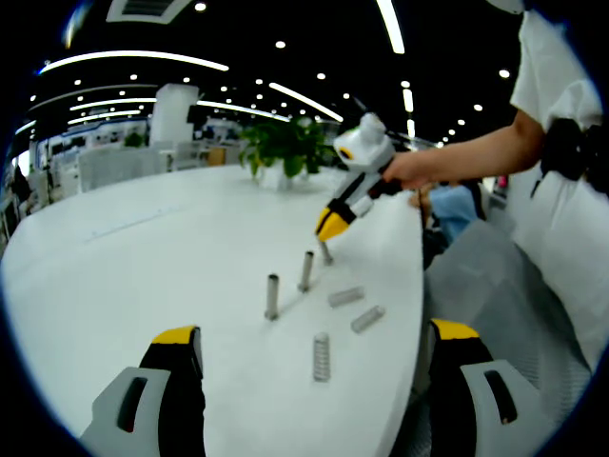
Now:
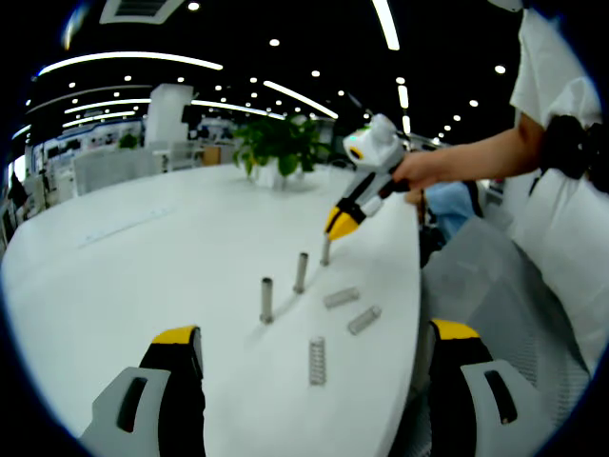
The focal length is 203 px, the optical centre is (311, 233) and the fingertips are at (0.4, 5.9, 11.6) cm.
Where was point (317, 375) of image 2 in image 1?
[321, 372]
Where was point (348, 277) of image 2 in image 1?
[353, 276]
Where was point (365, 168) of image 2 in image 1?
[356, 169]
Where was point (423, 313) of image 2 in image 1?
[426, 314]
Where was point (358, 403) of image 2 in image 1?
[361, 400]
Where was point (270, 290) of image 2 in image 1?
[276, 287]
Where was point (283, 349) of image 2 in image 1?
[287, 346]
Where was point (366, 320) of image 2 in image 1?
[370, 319]
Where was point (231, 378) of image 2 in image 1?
[234, 374]
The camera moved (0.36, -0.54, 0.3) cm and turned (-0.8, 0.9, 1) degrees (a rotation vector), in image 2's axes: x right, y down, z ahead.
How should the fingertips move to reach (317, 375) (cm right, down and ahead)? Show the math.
Match in image 1: (321, 372)
Lens distortion: too large to triangulate
Depth by eye ≈ 15.6 cm
Right of the camera ≈ 0.6 cm
Down from the camera ≈ 13.4 cm
From the fingertips = (right, down, depth) - fingertips = (0.6, 13.4, 15.6) - (0.4, 5.9, 11.6) = (0.2, 7.5, 4.0) cm
Between the fingers? no
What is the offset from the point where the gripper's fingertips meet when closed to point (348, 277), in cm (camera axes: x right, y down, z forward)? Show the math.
Match in image 1: (353, 276)
Lens distortion: small
Without the rotation = (353, 276) rotated by (0.8, -0.9, -1) degrees = (350, 272)
Parallax in y = 272 - 277 = -5 px, too small to triangulate
Depth by eye ≈ 31.5 cm
Right of the camera ≈ 6.0 cm
Down from the camera ≈ 7.1 cm
From the fingertips = (right, down, depth) - fingertips = (6.0, 7.1, 31.5) - (0.4, 5.9, 11.6) = (5.6, 1.2, 19.9) cm
Between the fingers? no
